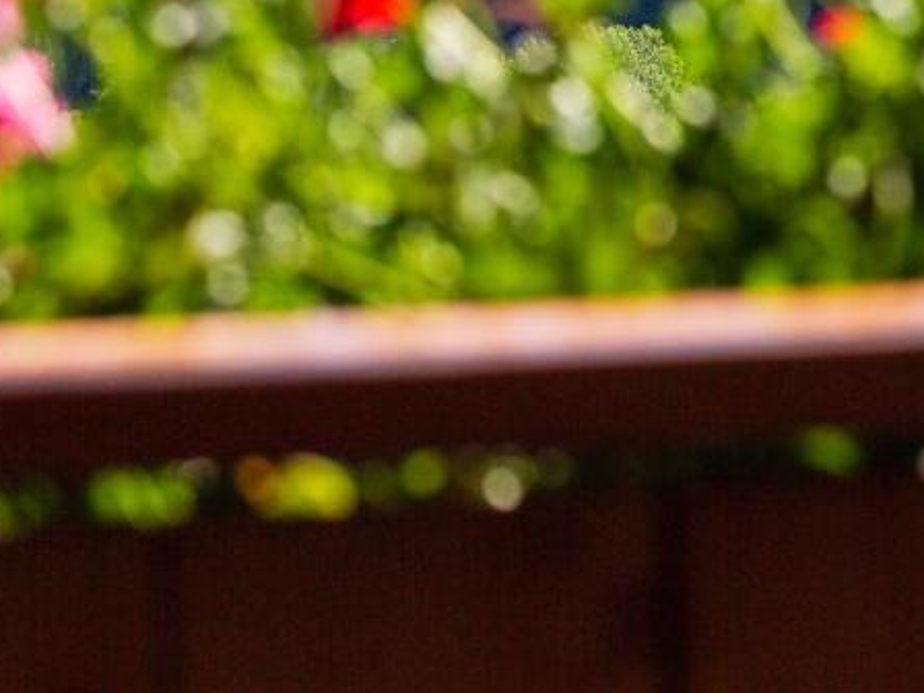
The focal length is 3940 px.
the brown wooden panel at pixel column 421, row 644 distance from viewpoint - 1.37 meters
